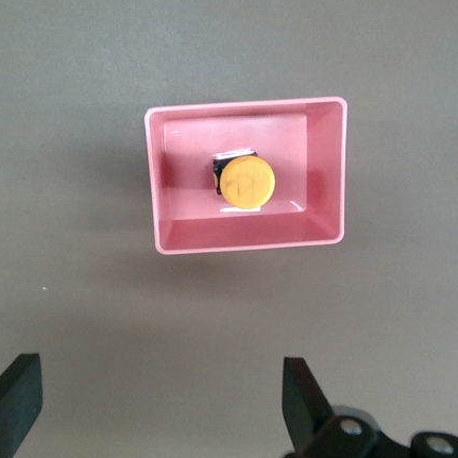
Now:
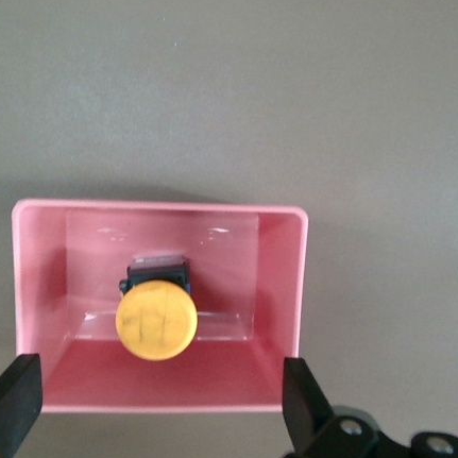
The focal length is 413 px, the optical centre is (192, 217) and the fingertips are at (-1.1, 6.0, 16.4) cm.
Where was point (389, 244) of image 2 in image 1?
[408, 130]
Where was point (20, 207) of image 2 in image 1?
[149, 113]
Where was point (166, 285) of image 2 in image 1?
[252, 157]
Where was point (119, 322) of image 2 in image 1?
[223, 185]
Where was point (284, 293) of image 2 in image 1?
[331, 168]
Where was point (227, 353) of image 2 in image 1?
[290, 217]
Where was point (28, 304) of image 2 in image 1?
[157, 183]
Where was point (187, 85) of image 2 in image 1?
[246, 18]
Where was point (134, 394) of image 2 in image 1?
[231, 240]
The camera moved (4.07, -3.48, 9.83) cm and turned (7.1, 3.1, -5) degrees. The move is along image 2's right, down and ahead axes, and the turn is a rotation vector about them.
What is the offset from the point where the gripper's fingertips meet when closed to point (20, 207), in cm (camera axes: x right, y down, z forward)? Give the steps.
Same point in image 1: (149, 113)
Lens distortion: small
Corrected for the turn = (149, 113) rotated by (-7.1, -3.1, 5) degrees = (134, 161)
Disparity in x = 134 − 20 = 114 px
Pixels from centre = 134 − 192 = -58 px
Depth = (focal length × move right − pixels from centre × move ahead) ÷ disparity = (413 × 4.07 − (-58) × 9.83) ÷ 114 = (1680.91 − (-570.14)) ÷ 114 = 2251.05 ÷ 114 = 19.7 cm
Right of the camera = (x − centre x) × depth ÷ focal length = (20 − 192) × 19.7 ÷ 413 = -8.2 cm
Down from the camera = (y − centre y) × depth ÷ focal length = (207 − 217) × 19.7 ÷ 413 = -0.5 cm
From the fingertips = (right, down, depth) − fingertips = (-8.2, -0.5, 19.7) − (-1.1, 6.0, 16.4) = (-7.1, -6.5, 3.3) cm
Between the fingers? no
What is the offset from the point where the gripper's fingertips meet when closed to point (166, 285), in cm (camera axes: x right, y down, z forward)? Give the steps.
Same point in image 1: (252, 157)
Lens distortion: small
Corrected for the turn = (252, 157) rotated by (-7.1, -3.1, 5) degrees = (232, 213)
Disparity in y = 213 − 285 = -72 px
Pixels from centre = 213 − 217 = -4 px
Depth = (focal length × move down − pixels from centre × move ahead) ÷ disparity = (413 × (-3.48) − (-4) × 9.83) ÷ (-72) = (-1437.24 − (-39.32)) ÷ (-72) = -1397.92 ÷ (-72) = 19.4 cm
Right of the camera = (x − centre x) × depth ÷ focal length = (166 − 192) × 19.4 ÷ 413 = -1.2 cm
Down from the camera = (y − centre y) × depth ÷ focal length = (285 − 217) × 19.4 ÷ 413 = 3.2 cm
From the fingertips = (right, down, depth) − fingertips = (-1.2, 3.2, 19.4) − (-1.1, 6.0, 16.4) = (-0.1, -2.8, 3.0) cm
Between the fingers? no
